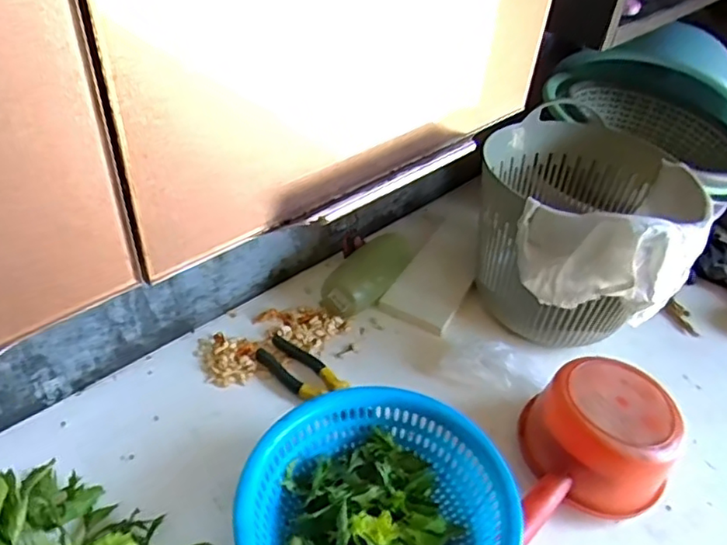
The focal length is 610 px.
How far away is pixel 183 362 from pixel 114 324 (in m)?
0.103

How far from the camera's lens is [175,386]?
0.756 metres

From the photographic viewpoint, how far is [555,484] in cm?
62.9

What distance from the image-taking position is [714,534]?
2.158ft

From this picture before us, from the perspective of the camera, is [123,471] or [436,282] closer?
[123,471]

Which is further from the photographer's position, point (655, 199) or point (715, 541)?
point (655, 199)

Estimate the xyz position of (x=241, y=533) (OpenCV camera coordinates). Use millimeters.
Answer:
(-108, 233, 544)

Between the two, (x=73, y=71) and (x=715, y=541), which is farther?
(x=715, y=541)

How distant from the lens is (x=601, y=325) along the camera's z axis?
0.778m

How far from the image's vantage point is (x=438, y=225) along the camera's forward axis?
3.363 feet

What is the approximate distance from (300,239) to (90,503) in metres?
0.425

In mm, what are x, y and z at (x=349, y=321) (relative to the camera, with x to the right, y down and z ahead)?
(-19, 67, 841)

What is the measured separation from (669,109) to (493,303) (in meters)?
0.542

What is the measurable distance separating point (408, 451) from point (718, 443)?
0.388m

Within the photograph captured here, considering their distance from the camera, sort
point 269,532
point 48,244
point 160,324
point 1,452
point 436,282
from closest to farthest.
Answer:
1. point 48,244
2. point 269,532
3. point 1,452
4. point 160,324
5. point 436,282

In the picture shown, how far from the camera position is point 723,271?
94.4cm

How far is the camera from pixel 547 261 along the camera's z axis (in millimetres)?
706

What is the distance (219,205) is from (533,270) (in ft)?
1.629

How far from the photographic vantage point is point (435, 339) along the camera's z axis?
2.672 ft

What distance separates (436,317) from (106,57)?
70.0cm

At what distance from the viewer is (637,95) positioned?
3.534 feet

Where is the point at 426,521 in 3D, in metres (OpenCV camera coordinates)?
(0.061, 0.243, 0.595)

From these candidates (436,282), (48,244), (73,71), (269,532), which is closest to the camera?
(73,71)
